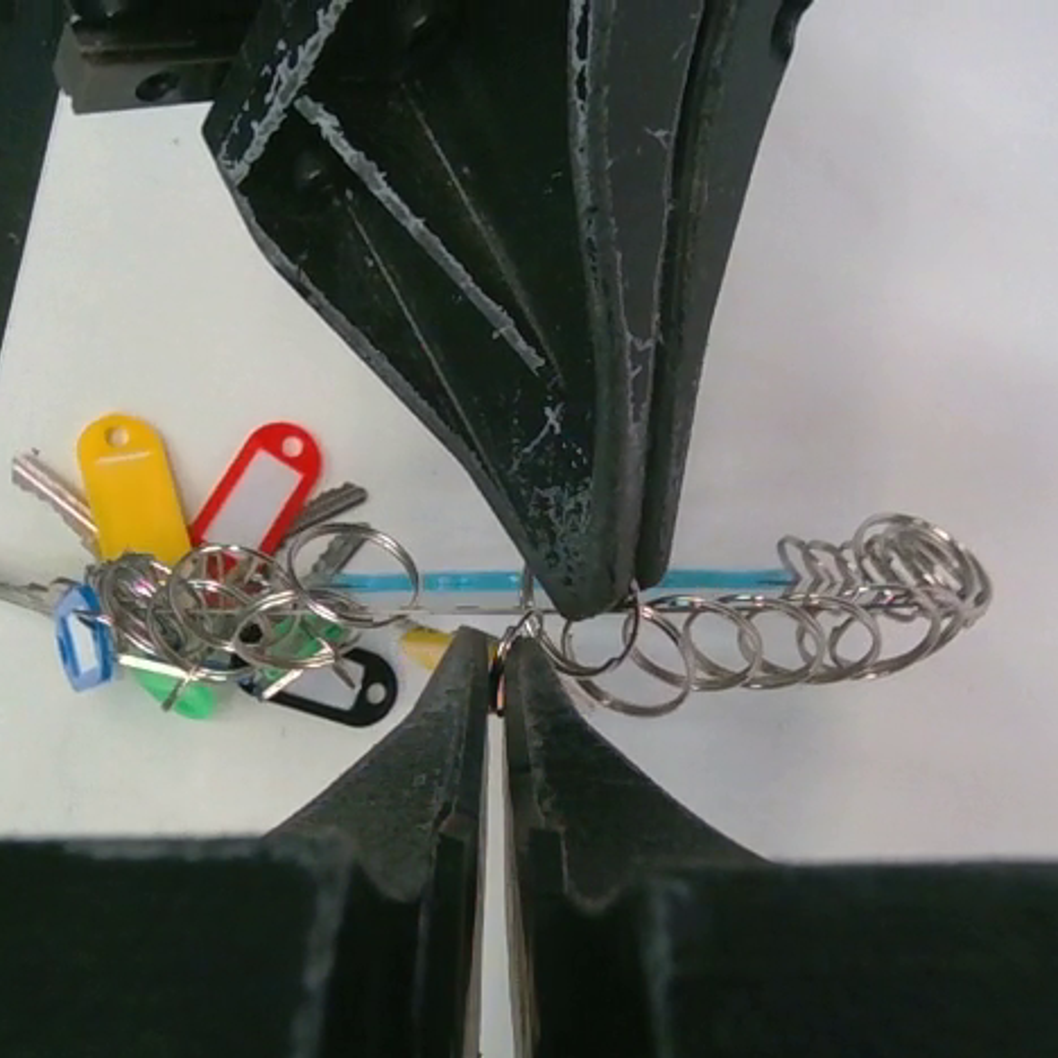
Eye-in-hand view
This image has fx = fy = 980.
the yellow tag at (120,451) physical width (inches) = 0.9
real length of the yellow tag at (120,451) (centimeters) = 3.8
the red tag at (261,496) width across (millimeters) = 22
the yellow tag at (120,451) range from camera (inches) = 10.2
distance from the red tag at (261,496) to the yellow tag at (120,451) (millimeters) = 39
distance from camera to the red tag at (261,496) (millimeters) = 274
